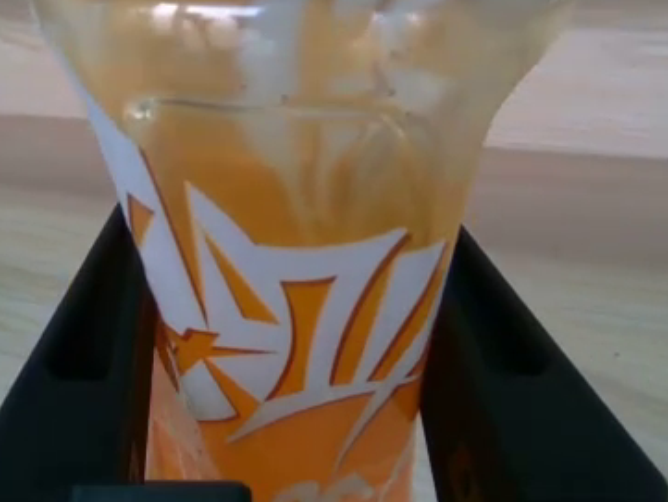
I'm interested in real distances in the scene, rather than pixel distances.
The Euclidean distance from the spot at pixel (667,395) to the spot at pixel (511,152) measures 8 inches.
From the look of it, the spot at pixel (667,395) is 10 inches from the camera.
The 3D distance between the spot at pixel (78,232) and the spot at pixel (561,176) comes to 12 inches.
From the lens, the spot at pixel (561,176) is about 16 inches away.
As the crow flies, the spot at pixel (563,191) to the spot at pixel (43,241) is 12 inches.
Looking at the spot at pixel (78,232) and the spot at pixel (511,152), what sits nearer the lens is the spot at pixel (78,232).
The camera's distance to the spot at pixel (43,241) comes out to 14 inches.
